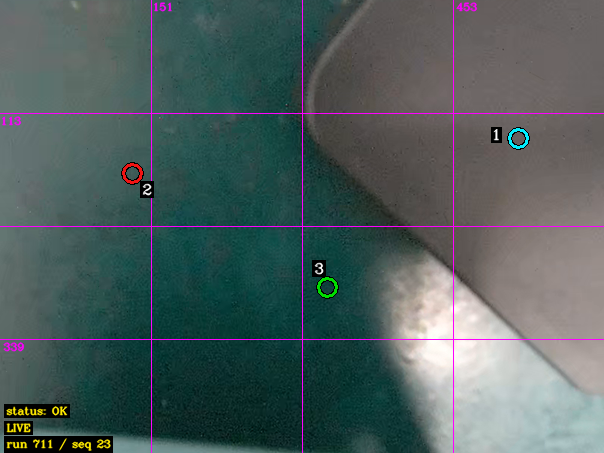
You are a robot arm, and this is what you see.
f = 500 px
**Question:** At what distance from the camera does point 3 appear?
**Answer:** Approximately 8.1cm.

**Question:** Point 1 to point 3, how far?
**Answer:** Approximately 3.2cm.

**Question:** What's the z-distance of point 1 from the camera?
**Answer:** Approximately 7.0cm.

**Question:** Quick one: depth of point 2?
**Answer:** Approximately 6.9cm.

